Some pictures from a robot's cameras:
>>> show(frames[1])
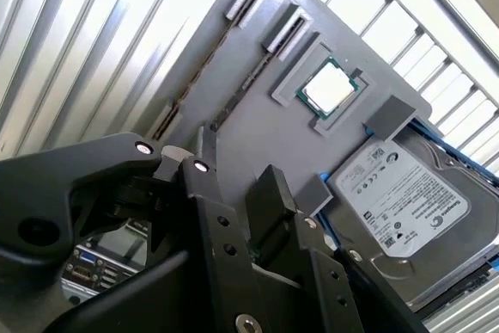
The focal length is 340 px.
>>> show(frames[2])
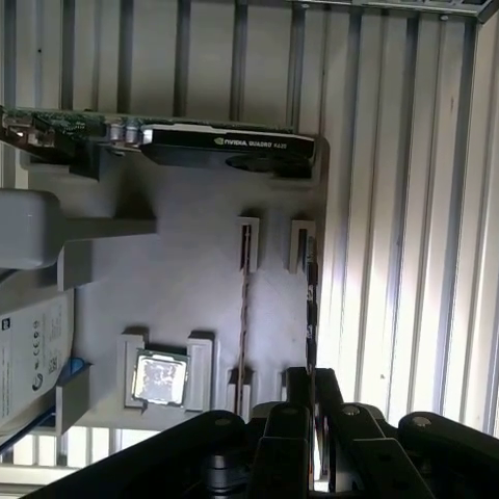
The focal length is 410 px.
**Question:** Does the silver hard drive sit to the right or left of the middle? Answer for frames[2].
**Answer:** left

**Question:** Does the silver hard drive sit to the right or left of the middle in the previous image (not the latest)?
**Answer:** right

